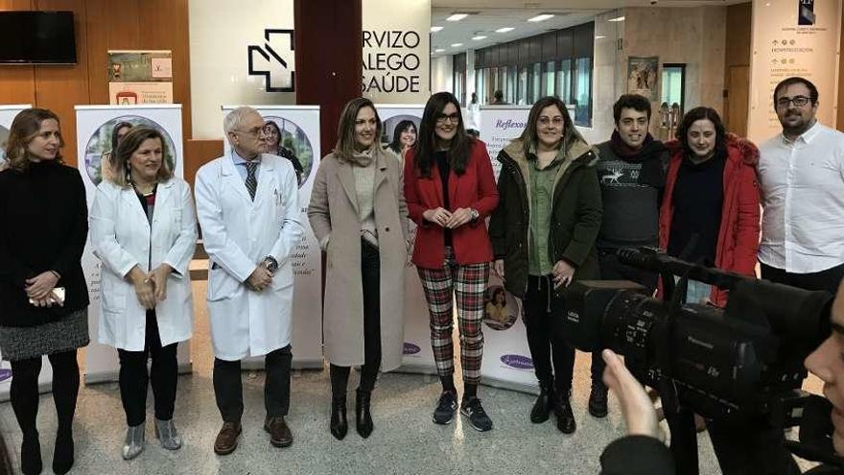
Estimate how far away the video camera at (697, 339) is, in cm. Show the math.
Edges: (564, 302), (802, 363)
Physical size ≈ 35.2 cm
Size in the image = sqrt((802 - 564)^2 + (363 - 302)^2) = 246 px
Focal length ≈ 750 px
Depth = focal length * physical size / size in the image = 750 * 35.2 / 246 = 107.3 cm
